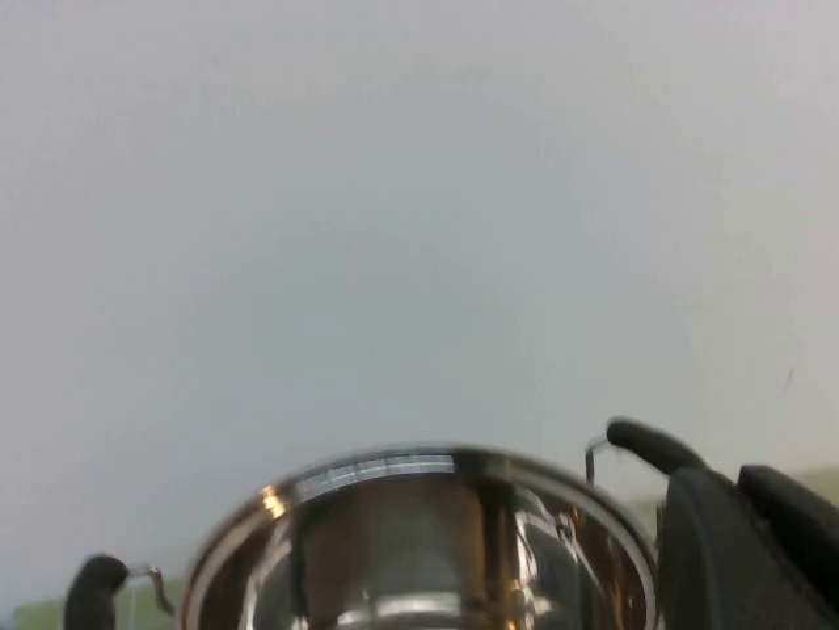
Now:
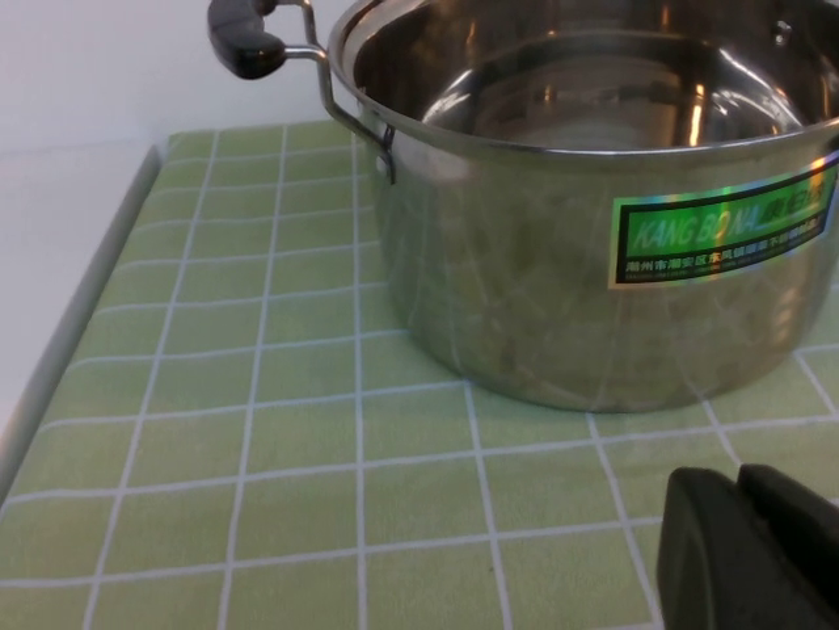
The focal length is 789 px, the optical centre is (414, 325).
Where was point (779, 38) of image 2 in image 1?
[563, 536]
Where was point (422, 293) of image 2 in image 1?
out of view
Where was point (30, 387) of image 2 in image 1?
out of view
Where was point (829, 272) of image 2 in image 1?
out of view
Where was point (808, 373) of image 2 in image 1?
out of view
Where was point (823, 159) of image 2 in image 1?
out of view
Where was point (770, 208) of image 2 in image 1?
out of view
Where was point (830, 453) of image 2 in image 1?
out of view
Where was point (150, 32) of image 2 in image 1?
out of view
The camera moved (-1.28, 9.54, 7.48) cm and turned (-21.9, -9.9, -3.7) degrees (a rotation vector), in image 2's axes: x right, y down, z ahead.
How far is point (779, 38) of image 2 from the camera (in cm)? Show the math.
Match in image 1: (563, 536)
Lens distortion: small
Corrected for the turn = (563, 536) rotated by (21.9, 9.9, 3.7) degrees = (700, 245)
Shift in y = 245 - 38 = 207 px
Pixels from centre = 245 - 325 = -80 px
Depth = (focal length × move down - pixels from centre × move ahead) / shift = (789 × 9.54 - (-80) × 7.48) / 207 = (7527.06 - (-598.4)) / 207 = 8125.46 / 207 = 39.3 cm
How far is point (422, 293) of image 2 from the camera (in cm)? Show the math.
Match in image 1: out of view, so can't triangulate
Depth ≈ 35.9 cm
